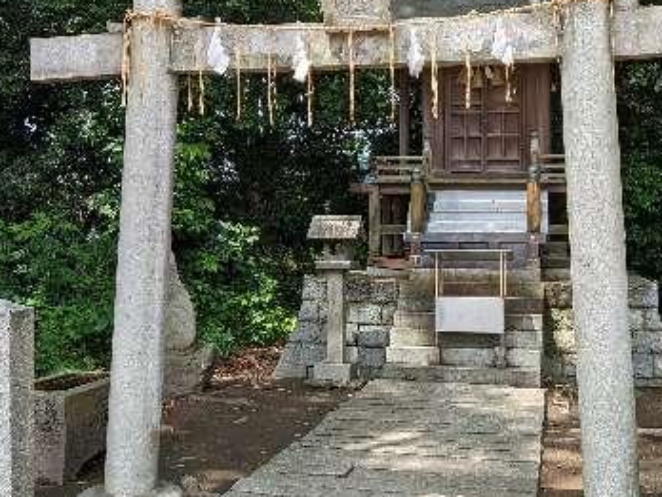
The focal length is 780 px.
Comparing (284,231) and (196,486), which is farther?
(284,231)

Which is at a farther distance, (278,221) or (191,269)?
(278,221)

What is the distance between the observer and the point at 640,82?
54.1 ft

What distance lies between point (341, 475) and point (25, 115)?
1116 centimetres

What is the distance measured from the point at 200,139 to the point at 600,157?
10.00 metres

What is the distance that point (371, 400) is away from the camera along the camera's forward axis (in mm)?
8166

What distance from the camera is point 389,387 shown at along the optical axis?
29.1ft

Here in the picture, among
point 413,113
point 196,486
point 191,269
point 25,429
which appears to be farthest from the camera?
point 413,113

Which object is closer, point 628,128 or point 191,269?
point 191,269

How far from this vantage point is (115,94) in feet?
42.6

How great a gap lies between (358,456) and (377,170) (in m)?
7.18

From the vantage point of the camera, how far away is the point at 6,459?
406 centimetres

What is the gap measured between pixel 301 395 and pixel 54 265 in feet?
14.2

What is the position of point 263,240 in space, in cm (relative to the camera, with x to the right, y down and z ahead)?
(-134, -15, 1563)

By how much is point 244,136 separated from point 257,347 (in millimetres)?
4524

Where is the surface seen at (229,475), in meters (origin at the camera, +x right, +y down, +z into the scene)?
(-0.75, 1.68, 5.81)

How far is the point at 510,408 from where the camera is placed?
7718mm

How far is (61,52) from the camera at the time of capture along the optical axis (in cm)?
475

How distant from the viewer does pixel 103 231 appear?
12614mm

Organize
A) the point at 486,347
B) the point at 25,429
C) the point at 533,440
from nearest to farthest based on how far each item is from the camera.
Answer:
the point at 25,429
the point at 533,440
the point at 486,347

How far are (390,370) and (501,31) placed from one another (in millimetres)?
6033

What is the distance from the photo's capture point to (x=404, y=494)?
5.01m

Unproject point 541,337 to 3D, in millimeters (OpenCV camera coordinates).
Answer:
(2594, 1102, 9462)
